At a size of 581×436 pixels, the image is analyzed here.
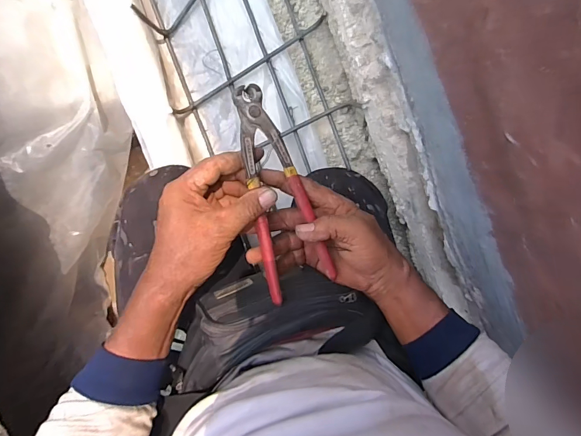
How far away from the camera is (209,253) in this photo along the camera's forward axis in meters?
0.349

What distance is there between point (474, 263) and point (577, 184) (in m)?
0.237

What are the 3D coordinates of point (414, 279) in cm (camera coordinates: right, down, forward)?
(13.6, 6.8, 41.1)

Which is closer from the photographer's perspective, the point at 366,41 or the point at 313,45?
the point at 366,41

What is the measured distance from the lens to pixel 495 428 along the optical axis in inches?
14.64

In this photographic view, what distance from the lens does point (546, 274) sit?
360 millimetres

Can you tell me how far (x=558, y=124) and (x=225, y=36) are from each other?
0.648 meters

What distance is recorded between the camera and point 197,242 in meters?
0.345

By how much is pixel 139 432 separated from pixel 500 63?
46.5cm

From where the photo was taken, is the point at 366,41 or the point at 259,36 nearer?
the point at 366,41

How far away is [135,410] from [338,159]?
559 mm

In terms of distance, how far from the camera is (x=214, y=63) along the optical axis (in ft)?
2.480

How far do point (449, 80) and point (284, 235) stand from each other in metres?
0.251

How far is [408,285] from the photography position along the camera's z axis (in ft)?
1.344

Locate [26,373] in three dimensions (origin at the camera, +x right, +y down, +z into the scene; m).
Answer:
(-0.533, 0.314, 0.805)

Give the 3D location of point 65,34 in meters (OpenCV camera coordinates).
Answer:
(-0.405, -0.332, 0.700)

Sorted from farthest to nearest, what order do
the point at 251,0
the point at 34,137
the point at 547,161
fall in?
the point at 251,0
the point at 34,137
the point at 547,161

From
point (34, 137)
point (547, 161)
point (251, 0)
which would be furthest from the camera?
point (251, 0)

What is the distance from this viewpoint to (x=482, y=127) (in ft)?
1.237

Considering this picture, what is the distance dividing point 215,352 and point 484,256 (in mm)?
343

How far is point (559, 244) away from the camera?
329 millimetres

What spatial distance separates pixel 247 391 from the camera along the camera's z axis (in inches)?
14.44

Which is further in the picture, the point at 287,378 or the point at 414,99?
the point at 414,99
